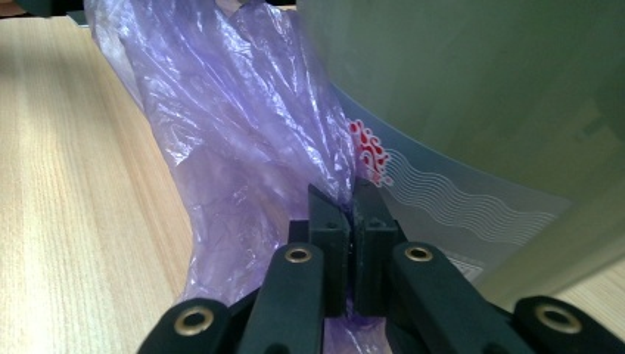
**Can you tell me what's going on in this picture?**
A black gripper is pinching a translucent purple plastic bag over a light wood-grain surface, next to a large curved translucent object with red and white printing.

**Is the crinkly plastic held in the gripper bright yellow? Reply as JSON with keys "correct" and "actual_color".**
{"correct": false, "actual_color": "purple"}

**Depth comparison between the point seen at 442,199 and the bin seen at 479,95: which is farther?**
The point seen at 442,199.

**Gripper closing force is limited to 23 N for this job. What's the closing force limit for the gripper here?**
23 N

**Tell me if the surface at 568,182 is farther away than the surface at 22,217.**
No.

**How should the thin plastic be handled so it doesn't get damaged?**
Keep a firm grip on it but move slowly so the thin film doesn't snag or tear.

